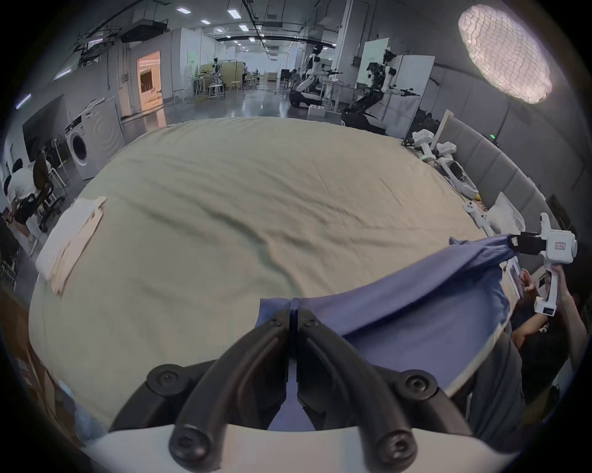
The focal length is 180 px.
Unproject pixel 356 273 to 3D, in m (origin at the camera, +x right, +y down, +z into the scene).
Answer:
(0.094, 0.057, 0.260)

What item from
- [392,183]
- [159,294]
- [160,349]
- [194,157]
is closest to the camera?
[160,349]

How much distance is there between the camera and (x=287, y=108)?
3.063 metres

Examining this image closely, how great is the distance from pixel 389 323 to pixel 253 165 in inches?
17.39

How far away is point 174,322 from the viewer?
174 millimetres

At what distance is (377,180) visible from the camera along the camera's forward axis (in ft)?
1.529

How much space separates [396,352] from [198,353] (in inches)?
9.79

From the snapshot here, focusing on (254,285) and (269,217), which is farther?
(269,217)

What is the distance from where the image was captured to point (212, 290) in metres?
0.212

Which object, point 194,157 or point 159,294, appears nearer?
point 159,294

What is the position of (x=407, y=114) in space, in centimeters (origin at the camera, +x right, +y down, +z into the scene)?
(180.6, -201.5, 200.2)

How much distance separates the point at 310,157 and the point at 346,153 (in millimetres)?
170

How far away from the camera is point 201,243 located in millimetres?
254

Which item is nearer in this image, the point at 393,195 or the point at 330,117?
the point at 393,195

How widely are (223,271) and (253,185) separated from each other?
20.7 centimetres

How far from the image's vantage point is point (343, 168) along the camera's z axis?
47.3 centimetres

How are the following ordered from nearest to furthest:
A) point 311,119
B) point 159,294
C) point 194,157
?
1. point 159,294
2. point 194,157
3. point 311,119

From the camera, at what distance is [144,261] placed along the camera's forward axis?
21.4cm

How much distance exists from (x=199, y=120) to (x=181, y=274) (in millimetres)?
890

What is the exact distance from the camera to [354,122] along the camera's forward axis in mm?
2117

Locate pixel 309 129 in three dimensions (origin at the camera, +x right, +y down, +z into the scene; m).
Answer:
(0.057, -0.478, 0.681)

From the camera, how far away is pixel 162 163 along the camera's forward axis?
1.305 ft

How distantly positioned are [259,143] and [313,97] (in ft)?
11.673
